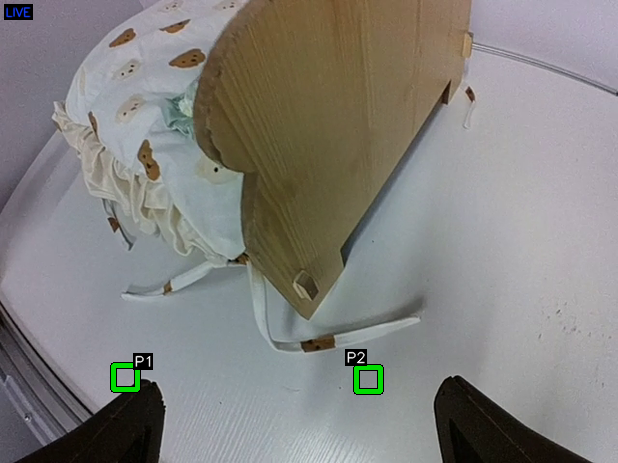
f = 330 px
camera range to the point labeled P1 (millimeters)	311
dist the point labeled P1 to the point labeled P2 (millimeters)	263
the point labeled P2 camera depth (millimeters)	271
